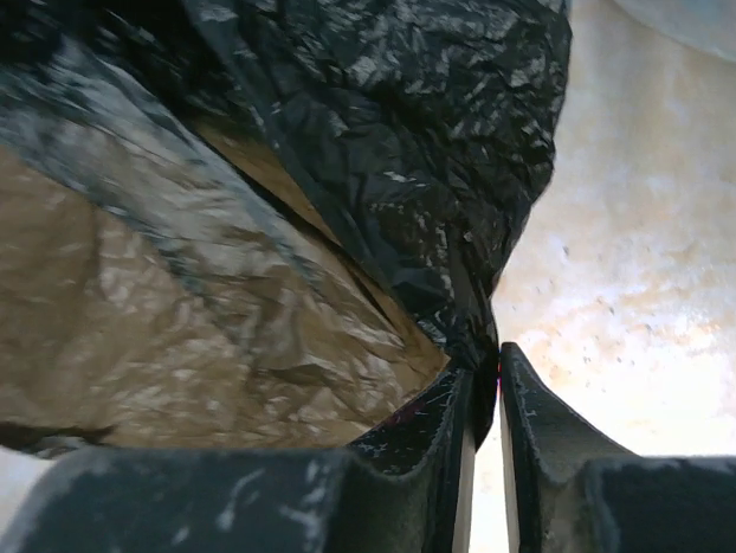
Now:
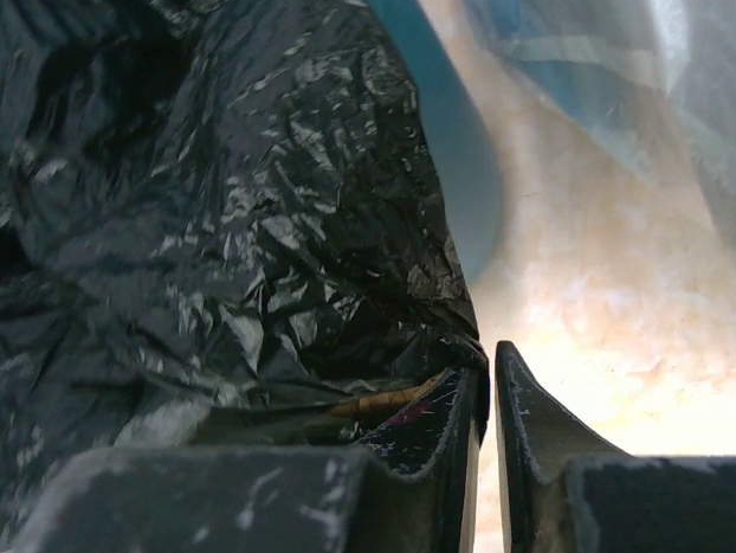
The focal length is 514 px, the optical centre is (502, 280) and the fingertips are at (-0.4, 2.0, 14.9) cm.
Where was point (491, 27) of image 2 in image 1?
out of view
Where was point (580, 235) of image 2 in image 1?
[628, 125]
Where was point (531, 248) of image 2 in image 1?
[582, 133]
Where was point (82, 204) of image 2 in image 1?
out of view
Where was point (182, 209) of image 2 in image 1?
out of view
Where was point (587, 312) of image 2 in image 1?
[629, 194]
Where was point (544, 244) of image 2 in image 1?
[594, 131]
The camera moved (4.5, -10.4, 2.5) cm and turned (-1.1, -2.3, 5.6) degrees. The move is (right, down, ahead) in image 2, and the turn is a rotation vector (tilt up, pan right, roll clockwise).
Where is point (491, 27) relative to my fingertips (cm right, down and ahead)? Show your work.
Same point in image 1: out of view, so can't triangulate
Estimated depth ≈ 26.9 cm
Right of the camera = (x − centre x) × depth / focal length = (491 − 502) × 26.9 / 514 = -0.6 cm
Down from the camera = (y − centre y) × depth / focal length = (27 − 280) × 26.9 / 514 = -13.2 cm
Offset = (right, down, depth) − fingertips = (-0.6, -13.2, 26.9) − (-0.4, 2.0, 14.9) = (-0.2, -15.2, 12.0) cm
Is that point where the fingertips would close? no
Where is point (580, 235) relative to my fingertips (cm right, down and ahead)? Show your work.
Same point in image 1: (628, 125)
Lens distortion: small
Without the rotation = (628, 125) rotated by (1.1, 2.3, -5.6) degrees = (634, 100)
Parallax in y = 100 − 235 = -135 px
Pixels from centre = 100 − 280 = -180 px
Depth = (focal length × move down − pixels from centre × move ahead) / parallax = (514 × (-10.4) − (-180) × 2.5) / (-135) = (-5345.6 − (-450)) / (-135) = -4895.6 / (-135) = 36.3 cm
Right of the camera = (x − centre x) × depth / focal length = (580 − 502) × 36.3 / 514 = 5.5 cm
Down from the camera = (y − centre y) × depth / focal length = (235 − 280) × 36.3 / 514 = -3.2 cm
Offset = (right, down, depth) − fingertips = (5.5, -3.2, 36.3) − (-0.4, 2.0, 14.9) = (5.9, -5.2, 21.4) cm
Is that point where the fingertips would close? no
